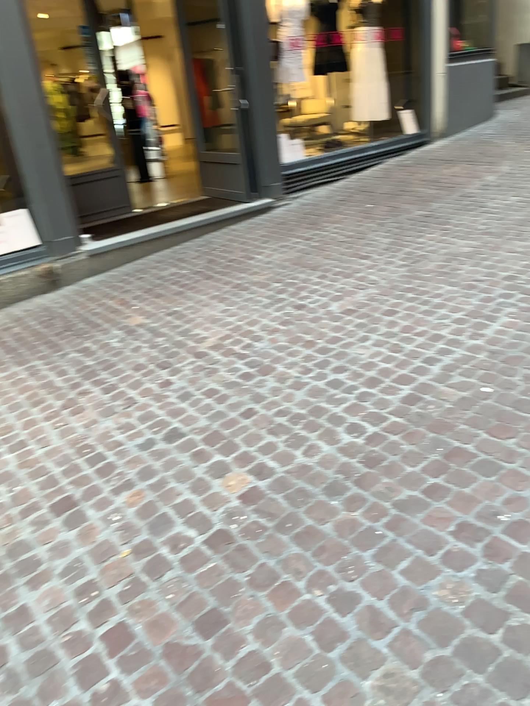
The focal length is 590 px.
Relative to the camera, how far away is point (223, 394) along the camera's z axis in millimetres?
2941

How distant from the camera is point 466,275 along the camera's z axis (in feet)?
12.3

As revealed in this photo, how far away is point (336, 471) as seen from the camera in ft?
7.41

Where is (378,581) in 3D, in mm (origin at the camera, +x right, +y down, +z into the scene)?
(342, 707, 1757)

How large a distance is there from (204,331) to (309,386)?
3.46 ft

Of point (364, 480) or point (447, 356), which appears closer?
point (364, 480)

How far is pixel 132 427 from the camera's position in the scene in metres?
2.81

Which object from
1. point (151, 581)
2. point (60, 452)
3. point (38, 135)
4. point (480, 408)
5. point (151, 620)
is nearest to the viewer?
point (151, 620)

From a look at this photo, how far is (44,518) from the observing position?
7.54 ft

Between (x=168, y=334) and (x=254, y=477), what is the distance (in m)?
1.64

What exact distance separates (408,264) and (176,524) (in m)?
2.64

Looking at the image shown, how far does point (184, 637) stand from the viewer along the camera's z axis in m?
1.70

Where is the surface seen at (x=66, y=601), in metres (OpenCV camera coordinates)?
(-0.64, 0.83, 1.90)

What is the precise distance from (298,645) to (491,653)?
500mm

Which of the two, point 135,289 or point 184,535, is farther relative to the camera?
point 135,289

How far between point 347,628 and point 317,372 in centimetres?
149

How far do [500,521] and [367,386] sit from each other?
1.01 m

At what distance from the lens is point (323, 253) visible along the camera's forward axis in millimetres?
4586

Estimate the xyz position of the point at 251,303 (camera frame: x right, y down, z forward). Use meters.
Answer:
(-0.08, -0.28, 3.96)

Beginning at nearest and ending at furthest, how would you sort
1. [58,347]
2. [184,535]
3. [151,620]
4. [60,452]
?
[151,620] → [184,535] → [60,452] → [58,347]

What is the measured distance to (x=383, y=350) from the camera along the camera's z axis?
3.05 meters

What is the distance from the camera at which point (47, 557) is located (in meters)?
2.10

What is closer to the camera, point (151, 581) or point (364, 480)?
point (151, 581)
